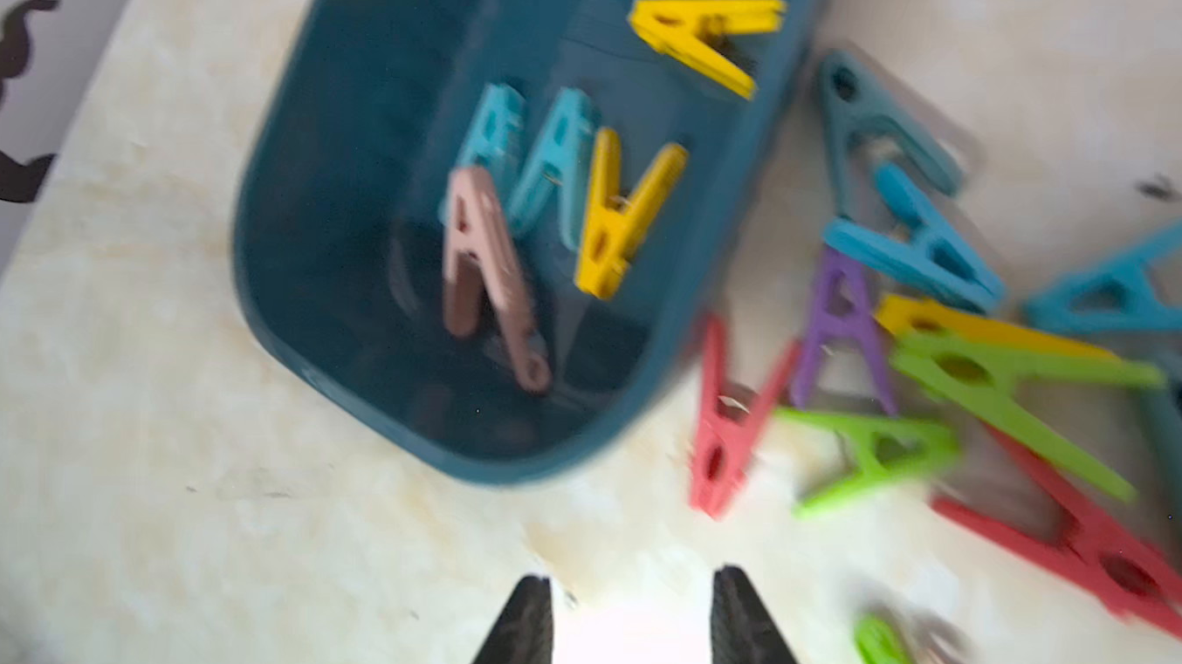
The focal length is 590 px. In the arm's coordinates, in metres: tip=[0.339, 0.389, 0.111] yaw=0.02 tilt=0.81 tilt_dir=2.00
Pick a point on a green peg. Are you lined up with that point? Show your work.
Green peg: at (927, 439)
Where the gripper would land if lowered vertically: (756, 541)
Gap right in the image ≈ 0.050 m
Gap up in the image ≈ 0.028 m
Image right, in the arm's axes = (cos(yaw), sin(yaw)) = (cos(0.02), sin(0.02)) = (1.000, 0.020)
Image up, in the arm's axes = (-sin(yaw), cos(yaw)) = (-0.020, 1.000)
Move = gap right · image right + gap up · image up = 0.050 · (1.000, 0.020) + 0.028 · (-0.020, 1.000) = (0.049, 0.029) m
Goal = tip + move = (0.339, 0.389) + (0.049, 0.029) = (0.388, 0.418) m
Distance to move = √(0.049² + 0.029²) = 0.057 m
Lined up (within 0.02 m)? 0.057 ≥ 0.02, so no
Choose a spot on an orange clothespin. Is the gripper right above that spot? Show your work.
Orange clothespin: at (479, 257)
Where the gripper would land if lowered vertically: (756, 541)
Gap right in the image ≈ -0.094 m
Gap up in the image ≈ 0.088 m
Image right, in the arm's axes = (cos(yaw), sin(yaw)) = (cos(0.02), sin(0.02)) = (1.000, 0.020)
Image up, in the arm's axes = (-sin(yaw), cos(yaw)) = (-0.020, 1.000)
Move = gap right · image right + gap up · image up = -0.094 · (1.000, 0.020) + 0.088 · (-0.020, 1.000) = (-0.096, 0.086) m
Goal = tip + move = (0.339, 0.389) + (-0.096, 0.086) = (0.243, 0.475) m
Distance to move = √((-0.096)² + 0.086²) = 0.129 m
Lined up (within 0.02 m)? 0.129 ≥ 0.02, so no
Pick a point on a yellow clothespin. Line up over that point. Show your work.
Yellow clothespin: at (683, 28)
Where the gripper would land if lowered vertically: (756, 541)
Gap right in the image ≈ -0.014 m
Gap up in the image ≈ 0.155 m
Image right, in the arm's axes = (cos(yaw), sin(yaw)) = (cos(0.02), sin(0.02)) = (1.000, 0.020)
Image up, in the arm's axes = (-sin(yaw), cos(yaw)) = (-0.020, 1.000)
Move = gap right · image right + gap up · image up = -0.014 · (1.000, 0.020) + 0.155 · (-0.020, 1.000) = (-0.017, 0.155) m
Goal = tip + move = (0.339, 0.389) + (-0.017, 0.155) = (0.322, 0.544) m
Distance to move = √((-0.017)² + 0.155²) = 0.156 m
Lined up already (within 0.02 m)? 0.156 ≥ 0.02, so no
